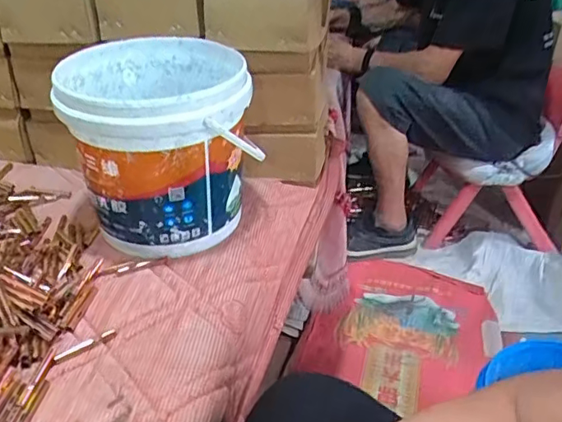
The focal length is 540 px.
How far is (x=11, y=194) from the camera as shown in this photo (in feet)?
2.33

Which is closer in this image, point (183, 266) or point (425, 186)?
point (183, 266)

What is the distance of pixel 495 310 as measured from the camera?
1.30 metres

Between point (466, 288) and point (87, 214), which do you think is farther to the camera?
point (466, 288)

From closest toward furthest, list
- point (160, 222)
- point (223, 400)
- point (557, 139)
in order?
point (223, 400) < point (160, 222) < point (557, 139)

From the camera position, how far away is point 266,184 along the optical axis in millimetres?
771

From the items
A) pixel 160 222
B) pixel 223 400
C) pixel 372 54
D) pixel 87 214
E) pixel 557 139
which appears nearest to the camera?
pixel 223 400

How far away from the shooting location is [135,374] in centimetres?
47.6

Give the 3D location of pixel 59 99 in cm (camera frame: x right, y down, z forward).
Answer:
(-22.0, -11.1, 53.5)

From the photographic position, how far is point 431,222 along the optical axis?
159.7 cm

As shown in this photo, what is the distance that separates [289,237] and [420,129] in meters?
0.63

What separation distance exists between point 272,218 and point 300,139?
4.71 inches

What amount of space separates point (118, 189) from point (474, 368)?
2.938 ft

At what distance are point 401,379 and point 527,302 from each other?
16.75 inches

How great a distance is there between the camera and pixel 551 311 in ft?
4.20

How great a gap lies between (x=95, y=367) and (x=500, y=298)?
110.8cm

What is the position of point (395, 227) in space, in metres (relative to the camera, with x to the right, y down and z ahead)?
(0.302, 0.042, 1.418)

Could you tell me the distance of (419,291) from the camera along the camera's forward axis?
132.8cm

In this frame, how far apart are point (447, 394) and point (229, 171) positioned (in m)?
0.77

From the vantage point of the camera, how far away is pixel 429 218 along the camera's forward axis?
1593 millimetres

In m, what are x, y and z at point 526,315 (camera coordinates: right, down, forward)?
(0.585, 0.248, 1.281)

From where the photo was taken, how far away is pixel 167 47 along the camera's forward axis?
0.66m

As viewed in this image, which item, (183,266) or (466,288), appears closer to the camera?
(183,266)
